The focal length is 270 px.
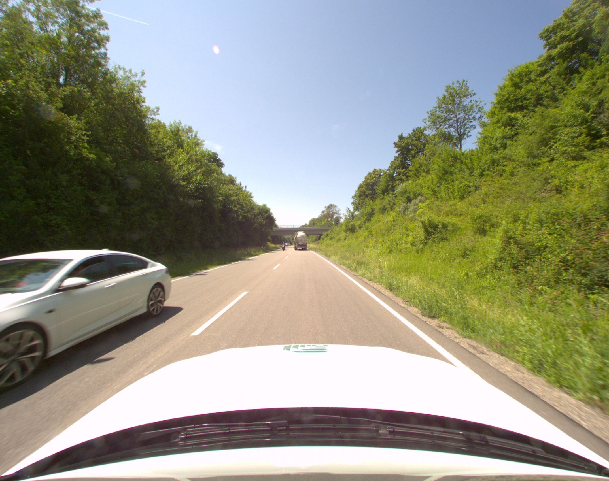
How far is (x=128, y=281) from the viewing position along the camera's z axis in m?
4.90

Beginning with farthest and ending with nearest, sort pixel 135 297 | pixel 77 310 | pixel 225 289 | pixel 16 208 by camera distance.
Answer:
1. pixel 16 208
2. pixel 225 289
3. pixel 135 297
4. pixel 77 310

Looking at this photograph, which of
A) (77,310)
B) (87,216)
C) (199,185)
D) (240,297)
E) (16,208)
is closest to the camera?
(77,310)

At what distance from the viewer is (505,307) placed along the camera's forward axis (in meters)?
6.54

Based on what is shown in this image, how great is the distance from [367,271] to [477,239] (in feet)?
19.2

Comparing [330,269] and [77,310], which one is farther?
[330,269]

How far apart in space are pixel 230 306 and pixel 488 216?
14384 millimetres

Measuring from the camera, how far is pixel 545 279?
7922 mm

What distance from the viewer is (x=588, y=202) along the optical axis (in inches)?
325

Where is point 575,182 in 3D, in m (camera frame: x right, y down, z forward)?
(12.29, -2.61, 12.58)

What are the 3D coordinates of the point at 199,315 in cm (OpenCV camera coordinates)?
(-223, 157, 583)

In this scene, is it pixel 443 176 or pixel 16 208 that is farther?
pixel 443 176

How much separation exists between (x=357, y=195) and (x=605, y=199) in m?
62.3

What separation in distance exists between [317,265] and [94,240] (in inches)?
495

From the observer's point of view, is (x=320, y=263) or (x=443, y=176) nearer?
(x=320, y=263)

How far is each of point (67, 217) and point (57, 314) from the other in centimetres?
1125

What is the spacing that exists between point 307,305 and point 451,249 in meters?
10.9

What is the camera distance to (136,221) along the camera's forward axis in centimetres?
1696

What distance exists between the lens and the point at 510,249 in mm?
10084

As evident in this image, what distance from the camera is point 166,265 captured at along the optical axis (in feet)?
20.9

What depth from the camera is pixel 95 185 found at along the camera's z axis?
1516cm

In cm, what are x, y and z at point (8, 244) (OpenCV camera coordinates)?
(-1083, 15, 993)

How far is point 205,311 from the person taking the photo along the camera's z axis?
6167 millimetres
